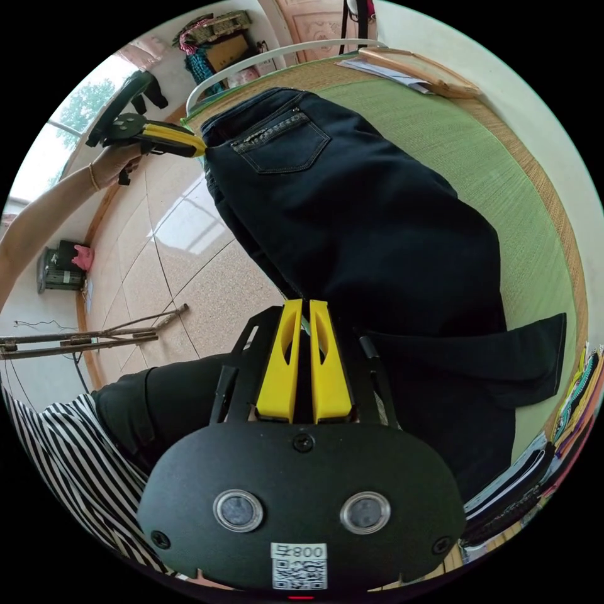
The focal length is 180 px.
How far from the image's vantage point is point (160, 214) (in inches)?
46.69

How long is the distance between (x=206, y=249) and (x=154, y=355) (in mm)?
989

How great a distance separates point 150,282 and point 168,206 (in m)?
0.714

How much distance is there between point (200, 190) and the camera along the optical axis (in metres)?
1.099

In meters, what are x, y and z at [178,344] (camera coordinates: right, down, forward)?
(-0.919, 0.275, 1.070)

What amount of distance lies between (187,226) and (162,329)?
0.822 m

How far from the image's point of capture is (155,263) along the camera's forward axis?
1.152 metres

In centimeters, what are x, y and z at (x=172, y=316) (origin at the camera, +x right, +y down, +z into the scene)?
(-98.1, 7.1, 108.4)

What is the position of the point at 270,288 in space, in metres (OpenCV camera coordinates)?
(-0.192, -0.100, 0.963)

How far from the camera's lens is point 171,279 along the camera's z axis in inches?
43.43

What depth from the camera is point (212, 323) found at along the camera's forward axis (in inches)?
40.31

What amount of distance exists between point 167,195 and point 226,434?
2.064m

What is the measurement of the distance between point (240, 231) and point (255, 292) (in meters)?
0.736

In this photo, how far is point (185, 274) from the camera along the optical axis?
1.076 m

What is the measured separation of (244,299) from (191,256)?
55.9 centimetres

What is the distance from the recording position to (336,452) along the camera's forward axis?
0.042 metres

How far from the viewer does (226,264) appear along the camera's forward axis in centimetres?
101.7

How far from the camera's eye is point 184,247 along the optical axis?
43.02 inches
